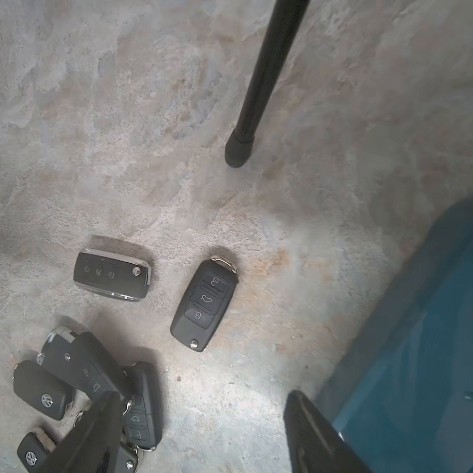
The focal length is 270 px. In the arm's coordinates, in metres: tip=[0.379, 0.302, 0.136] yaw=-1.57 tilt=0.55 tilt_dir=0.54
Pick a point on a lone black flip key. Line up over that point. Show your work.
Lone black flip key: pixel (205, 305)
Where the gripper would land: (249, 316)
Gap right in the picture ≈ -0.030 m
Gap up in the picture ≈ 0.010 m
Picture right, in the arm's axes = (cos(yaw), sin(yaw)) = (cos(-1.57), sin(-1.57)) = (0.001, -1.000)
Picture up, in the arm's axes = (-sin(yaw), cos(yaw)) = (1.000, 0.001)
Move = gap right × picture right + gap up × picture up = -0.030 × (0.001, -1.000) + 0.010 × (1.000, 0.001) = (0.010, 0.030) m
Goal = tip + move = (0.379, 0.302) + (0.010, 0.030) = (0.389, 0.332) m
Length of the move = √(0.010² + 0.030²) = 0.032 m
Already lined up (within 0.02 m)? 0.032 ≥ 0.02, so no
